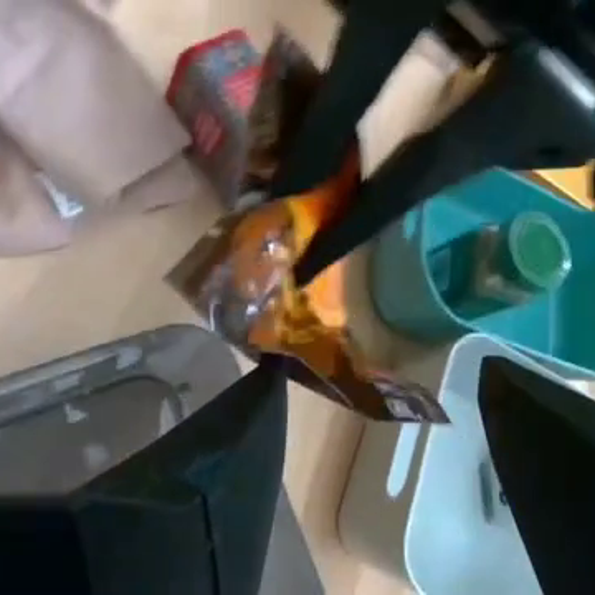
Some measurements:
Q1. If the gripper were to line up with the brown sachet at <273, 316>, would it shift left or right?
1) left 2) right
A1. 1)

Q2. Distance from the jaw tips to the brown sachet at <273, 316> along the approach axis? Measure in cm.
A2. 2.4 centimetres

Q3. What vertical offset, in the gripper frame, lies between the brown sachet at <273, 316> and the gripper's approach axis? Measure in cm.
A3. 0.6 centimetres up

